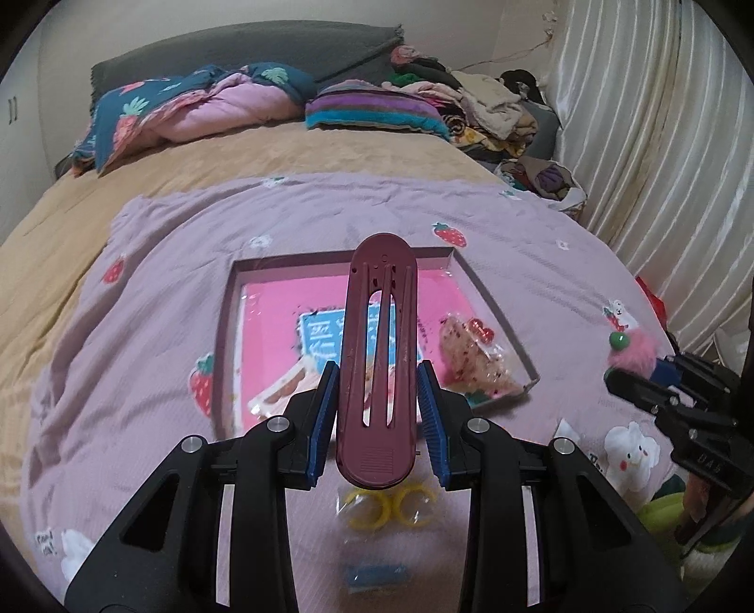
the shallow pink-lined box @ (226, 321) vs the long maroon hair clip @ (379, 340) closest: The long maroon hair clip
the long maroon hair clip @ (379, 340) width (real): 1.2 inches
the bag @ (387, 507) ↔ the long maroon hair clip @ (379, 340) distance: 6.3 inches
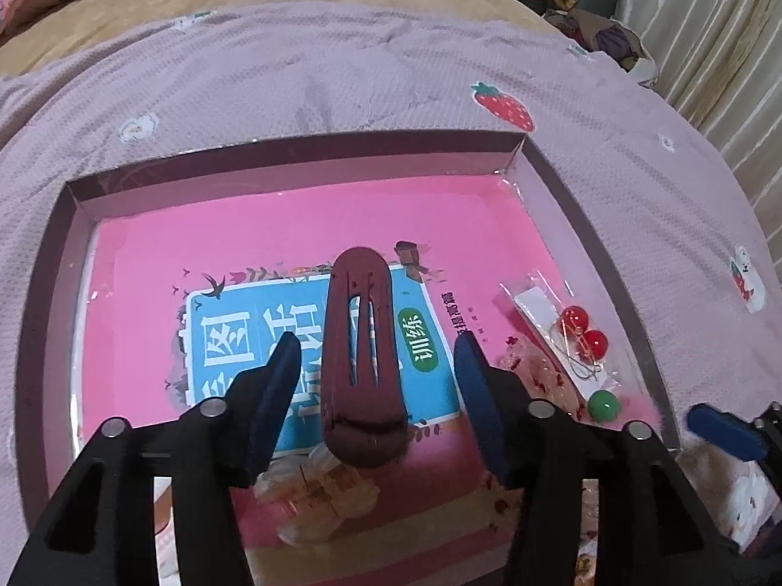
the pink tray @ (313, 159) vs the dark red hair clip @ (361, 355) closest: The dark red hair clip
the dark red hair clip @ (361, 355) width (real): 1.3 inches
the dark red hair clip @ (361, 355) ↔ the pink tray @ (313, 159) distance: 4.5 inches
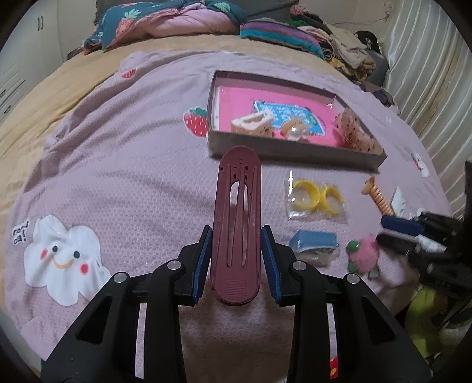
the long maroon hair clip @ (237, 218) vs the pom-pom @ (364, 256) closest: The long maroon hair clip
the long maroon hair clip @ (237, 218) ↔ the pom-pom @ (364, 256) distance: 5.6 inches
